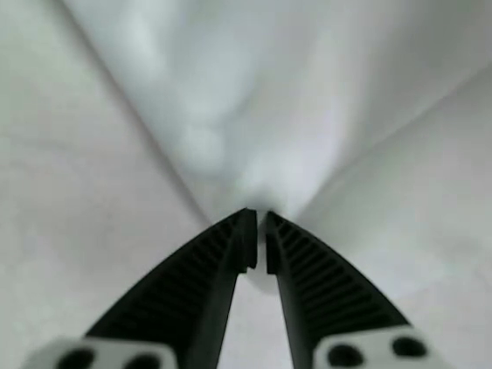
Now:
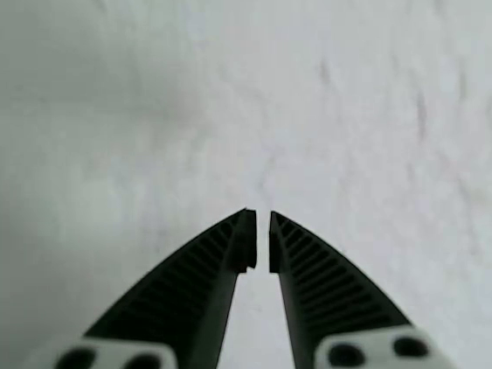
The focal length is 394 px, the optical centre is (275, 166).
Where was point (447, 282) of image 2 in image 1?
hidden
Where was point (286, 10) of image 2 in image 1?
[43, 41]
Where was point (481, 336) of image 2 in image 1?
[443, 345]
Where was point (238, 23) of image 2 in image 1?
[0, 74]
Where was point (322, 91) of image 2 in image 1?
[126, 118]
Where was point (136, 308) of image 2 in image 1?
on the gripper
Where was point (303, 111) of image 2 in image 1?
[116, 148]
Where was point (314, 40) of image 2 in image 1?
[89, 64]
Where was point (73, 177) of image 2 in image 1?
out of view
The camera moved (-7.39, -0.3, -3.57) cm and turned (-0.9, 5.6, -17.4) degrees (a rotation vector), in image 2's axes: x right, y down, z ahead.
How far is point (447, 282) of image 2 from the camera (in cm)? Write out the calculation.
In image 1: hidden, so can't triangulate
Depth ≈ 18.5 cm
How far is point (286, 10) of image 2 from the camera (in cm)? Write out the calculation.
In image 1: (43, 41)
Lens distortion: small
Without the rotation = (43, 41) rotated by (0.9, -5.6, 17.4) degrees = (40, -48)
Parallax in x = 40 - 286 = -246 px
Pixels from centre = 40 - 275 = -235 px
Depth = (focal length · move right - pixels from centre · move ahead) / parallax = (394 · (-7.39) - (-235) · (-3.57)) / (-246) = (-2911.66 - 838.95) / (-246) = -3750.61 / (-246) = 15.2 cm
